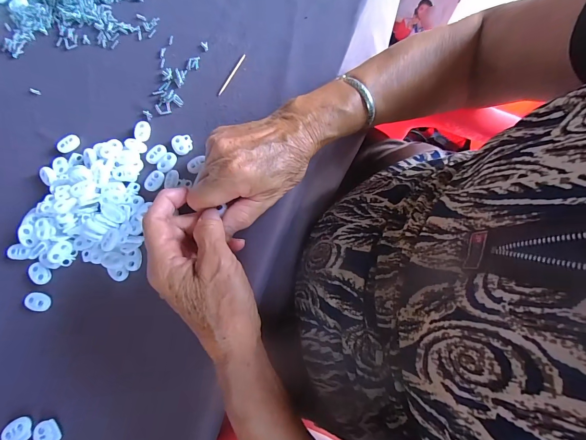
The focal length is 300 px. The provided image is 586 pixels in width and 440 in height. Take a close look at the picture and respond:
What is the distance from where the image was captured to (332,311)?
275 mm

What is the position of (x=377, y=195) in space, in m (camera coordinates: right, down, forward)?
(0.082, -0.024, 0.295)

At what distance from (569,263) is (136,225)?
319 millimetres

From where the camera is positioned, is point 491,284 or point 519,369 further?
point 491,284

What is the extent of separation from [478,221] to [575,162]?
0.056 metres

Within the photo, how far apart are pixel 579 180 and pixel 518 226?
3.4cm

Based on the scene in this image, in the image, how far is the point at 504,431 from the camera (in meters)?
0.134

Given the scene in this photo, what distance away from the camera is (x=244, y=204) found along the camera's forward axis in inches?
9.74

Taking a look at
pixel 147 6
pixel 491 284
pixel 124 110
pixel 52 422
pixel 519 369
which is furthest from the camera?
pixel 147 6

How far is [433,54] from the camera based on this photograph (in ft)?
0.935

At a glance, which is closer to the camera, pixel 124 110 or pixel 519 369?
pixel 519 369

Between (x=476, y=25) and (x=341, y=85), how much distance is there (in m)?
0.141

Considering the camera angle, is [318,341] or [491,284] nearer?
[491,284]

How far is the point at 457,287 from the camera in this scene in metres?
0.183

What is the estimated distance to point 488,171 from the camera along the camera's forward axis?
0.203 meters

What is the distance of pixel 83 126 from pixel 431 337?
385mm

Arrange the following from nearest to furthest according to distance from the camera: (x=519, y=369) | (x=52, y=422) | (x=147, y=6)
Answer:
(x=519, y=369) < (x=52, y=422) < (x=147, y=6)

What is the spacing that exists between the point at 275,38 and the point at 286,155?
0.188m

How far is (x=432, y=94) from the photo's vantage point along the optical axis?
0.302 m

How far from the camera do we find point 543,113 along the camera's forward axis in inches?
7.95

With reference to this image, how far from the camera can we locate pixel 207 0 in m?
0.375

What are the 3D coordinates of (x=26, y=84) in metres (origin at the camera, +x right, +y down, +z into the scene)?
(-0.305, -0.155, 0.348)

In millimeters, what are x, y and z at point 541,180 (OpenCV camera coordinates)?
(138, -22, 170)
